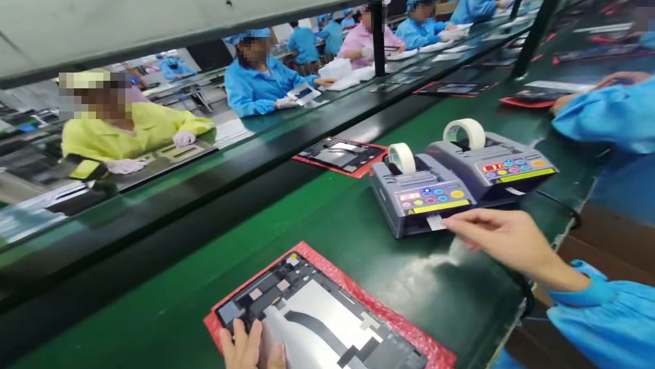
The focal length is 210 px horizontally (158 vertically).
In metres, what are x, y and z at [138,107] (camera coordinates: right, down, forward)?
(-0.832, -0.448, 0.974)

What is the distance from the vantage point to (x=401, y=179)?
1.160 ft

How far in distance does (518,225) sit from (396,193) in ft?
0.473

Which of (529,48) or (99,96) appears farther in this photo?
(99,96)

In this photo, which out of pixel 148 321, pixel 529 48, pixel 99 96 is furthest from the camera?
pixel 99 96

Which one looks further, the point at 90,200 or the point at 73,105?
the point at 73,105

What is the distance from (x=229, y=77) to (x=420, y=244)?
1.357 m

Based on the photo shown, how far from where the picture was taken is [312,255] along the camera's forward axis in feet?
1.183

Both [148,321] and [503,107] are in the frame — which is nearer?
[148,321]

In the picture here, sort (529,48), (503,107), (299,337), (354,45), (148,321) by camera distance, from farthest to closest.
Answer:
1. (354,45)
2. (529,48)
3. (503,107)
4. (148,321)
5. (299,337)

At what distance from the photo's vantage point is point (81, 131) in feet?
2.906

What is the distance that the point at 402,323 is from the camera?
0.250m

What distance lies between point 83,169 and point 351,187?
103.0cm

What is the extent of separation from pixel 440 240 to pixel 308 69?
16.307 ft

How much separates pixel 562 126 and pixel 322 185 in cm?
58.9

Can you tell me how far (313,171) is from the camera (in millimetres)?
643

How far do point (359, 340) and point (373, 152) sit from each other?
1.870 feet

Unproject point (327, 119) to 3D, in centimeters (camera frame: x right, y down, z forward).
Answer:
(0.0, -50.0, 128.5)

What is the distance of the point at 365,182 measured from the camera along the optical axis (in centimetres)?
54.9

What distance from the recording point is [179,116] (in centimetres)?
108.7

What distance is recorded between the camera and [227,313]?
0.308 meters

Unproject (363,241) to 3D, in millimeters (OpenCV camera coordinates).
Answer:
(71, 146, 407)

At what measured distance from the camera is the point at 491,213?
244 mm
